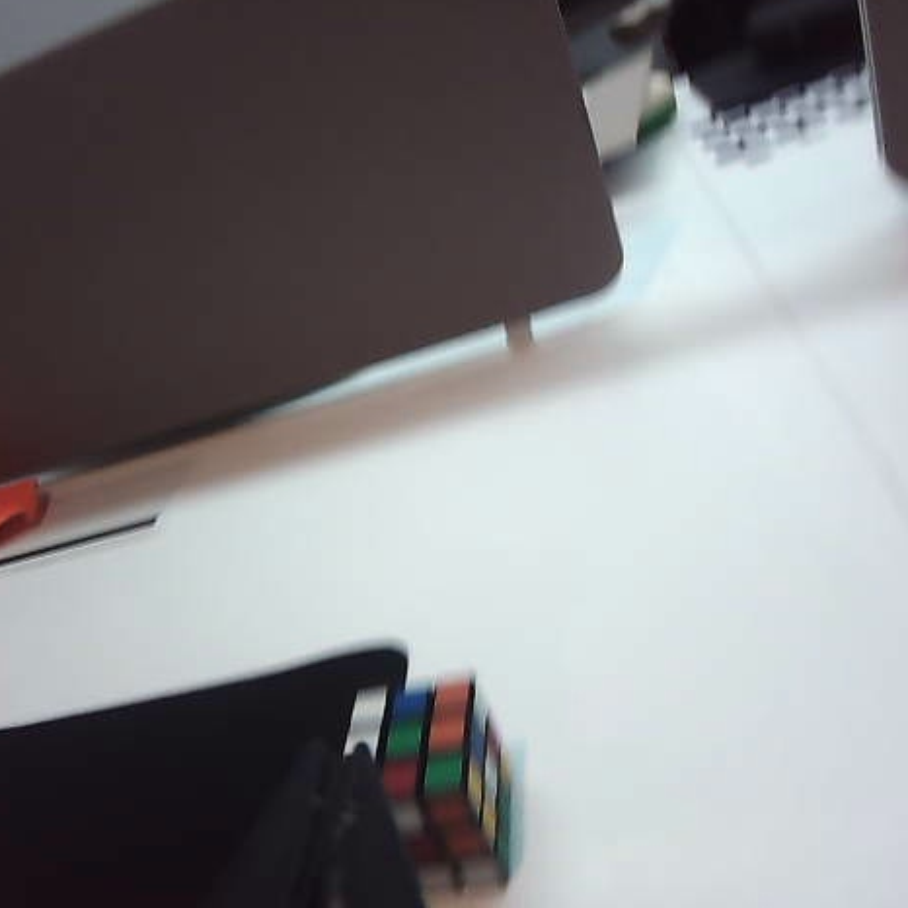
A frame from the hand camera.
[request] Which way is the cube at <451, 792>, left or right of the gripper jaws?
a) left
b) right
[reply] b
[request] How far away along the pointing direction is the cube at <451, 792> from the gripper fingertips?
a) 101 mm
b) 154 mm
c) 236 mm
[reply] b
[request] Am I supposed to move up or down in my camera frame to point at the cube at <451, 792>?
a) up
b) down
[reply] b
